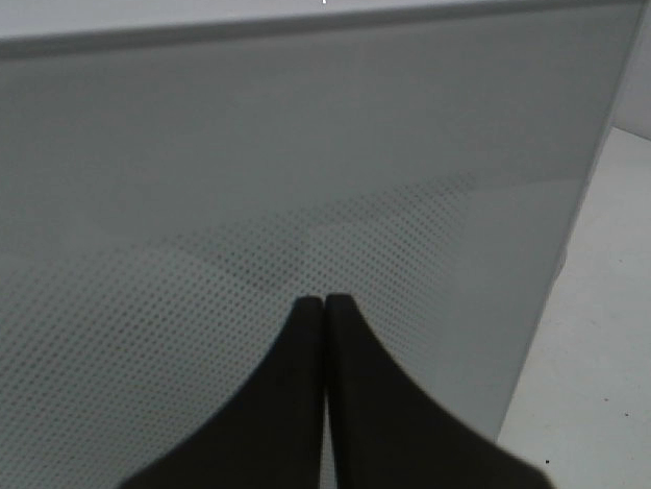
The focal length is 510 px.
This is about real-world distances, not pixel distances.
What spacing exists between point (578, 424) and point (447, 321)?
0.659 ft

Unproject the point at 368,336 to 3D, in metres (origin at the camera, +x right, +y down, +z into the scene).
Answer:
(0.008, 0.017, 0.097)

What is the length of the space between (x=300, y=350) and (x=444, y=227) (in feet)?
0.272

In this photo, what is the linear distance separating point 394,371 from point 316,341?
0.018m

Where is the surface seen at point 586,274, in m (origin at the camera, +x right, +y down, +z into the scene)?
(0.218, 0.025, 0.434)

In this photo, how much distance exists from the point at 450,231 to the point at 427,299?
2.5 centimetres

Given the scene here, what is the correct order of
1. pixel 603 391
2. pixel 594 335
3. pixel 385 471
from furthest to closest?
pixel 594 335 → pixel 603 391 → pixel 385 471

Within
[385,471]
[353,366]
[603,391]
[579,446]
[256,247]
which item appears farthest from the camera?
[603,391]

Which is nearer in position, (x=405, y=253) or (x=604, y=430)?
(x=405, y=253)

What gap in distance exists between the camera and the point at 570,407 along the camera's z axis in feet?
1.100

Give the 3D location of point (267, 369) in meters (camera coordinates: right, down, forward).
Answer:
(-0.010, 0.021, 0.088)

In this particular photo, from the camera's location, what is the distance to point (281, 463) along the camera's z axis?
62 mm

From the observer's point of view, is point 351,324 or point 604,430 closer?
point 351,324

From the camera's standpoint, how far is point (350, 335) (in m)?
0.098

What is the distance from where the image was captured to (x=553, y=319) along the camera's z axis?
393 millimetres

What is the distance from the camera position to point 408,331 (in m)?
0.177

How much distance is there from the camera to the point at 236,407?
0.077m

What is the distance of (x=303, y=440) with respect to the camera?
0.068m

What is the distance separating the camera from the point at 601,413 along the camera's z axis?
1.091ft

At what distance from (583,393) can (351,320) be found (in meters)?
0.300

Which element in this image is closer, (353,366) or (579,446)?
(353,366)

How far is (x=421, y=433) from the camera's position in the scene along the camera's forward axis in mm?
69
